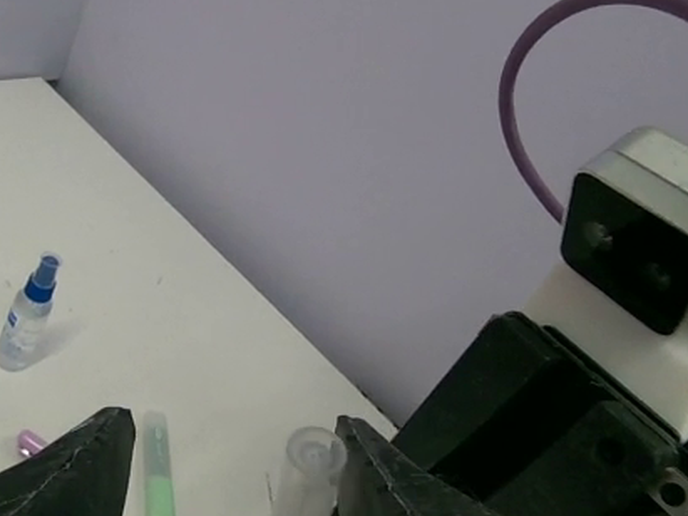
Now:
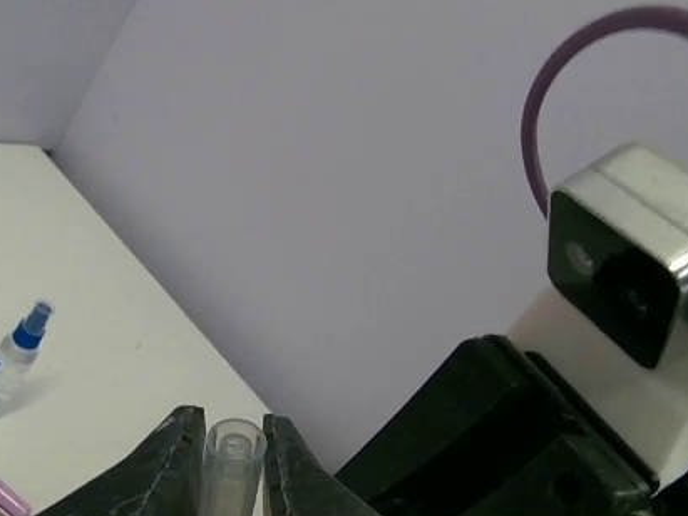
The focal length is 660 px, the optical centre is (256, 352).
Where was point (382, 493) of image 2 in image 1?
moved
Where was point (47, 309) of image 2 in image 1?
[54, 261]
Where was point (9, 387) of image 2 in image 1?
[30, 339]
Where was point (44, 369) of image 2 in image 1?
[65, 314]
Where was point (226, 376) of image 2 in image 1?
[251, 300]
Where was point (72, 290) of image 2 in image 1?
[86, 230]
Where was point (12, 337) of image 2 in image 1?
[24, 292]
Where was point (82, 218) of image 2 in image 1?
[93, 151]
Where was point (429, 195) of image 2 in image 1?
[447, 93]
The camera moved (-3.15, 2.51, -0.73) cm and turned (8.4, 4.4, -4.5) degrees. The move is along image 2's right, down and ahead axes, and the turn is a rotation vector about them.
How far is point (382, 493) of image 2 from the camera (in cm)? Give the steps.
Same point in image 1: it moved, so can't triangulate
Depth ≈ 18.0 cm
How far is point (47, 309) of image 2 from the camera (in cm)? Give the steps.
Same point in image 1: (54, 261)
Lens distortion: small
Without the rotation = (54, 261) rotated by (-8.4, -4.4, 4.5) degrees = (4, 339)
Parallax in x = 4 - 47 = -43 px
Pixels from centre = 4 - 256 = -252 px
Depth = (focal length · move right - pixels from centre · move ahead) / parallax = (660 · (-3.15) - (-252) · (-0.73)) / (-43) = (-2079 - 183.96) / (-43) = -2262.96 / (-43) = 52.6 cm
